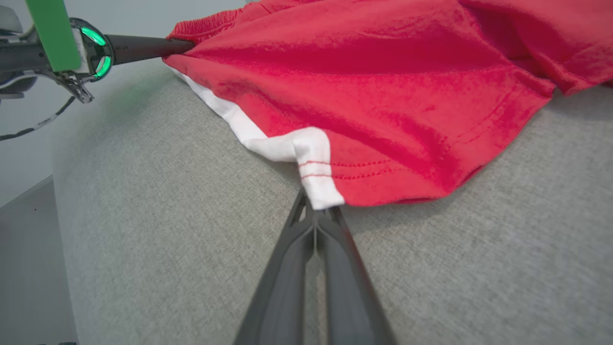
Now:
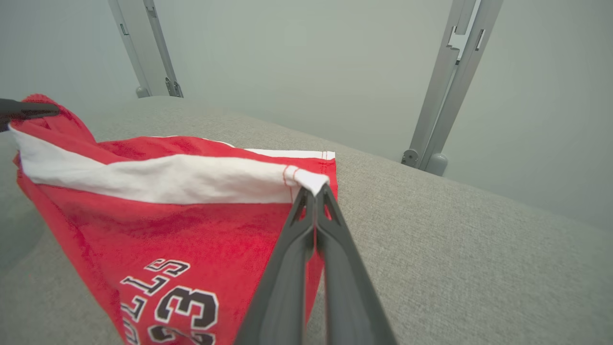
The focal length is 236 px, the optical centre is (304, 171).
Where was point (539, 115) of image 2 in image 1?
out of view
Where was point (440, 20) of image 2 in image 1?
out of view
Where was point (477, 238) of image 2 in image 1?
out of view
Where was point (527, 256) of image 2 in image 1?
out of view
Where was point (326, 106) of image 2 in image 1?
out of view
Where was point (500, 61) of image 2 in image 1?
out of view
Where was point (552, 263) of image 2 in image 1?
out of view
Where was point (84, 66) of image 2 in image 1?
out of view
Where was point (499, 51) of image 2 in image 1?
out of view
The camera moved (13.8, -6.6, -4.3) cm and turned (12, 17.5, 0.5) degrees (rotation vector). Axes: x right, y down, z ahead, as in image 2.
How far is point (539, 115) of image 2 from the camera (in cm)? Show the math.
Same point in image 1: out of view, so can't triangulate
Depth by eye ~ 38.4 cm
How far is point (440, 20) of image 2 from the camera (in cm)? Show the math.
Same point in image 1: out of view, so can't triangulate
Depth by eye ~ 39.7 cm
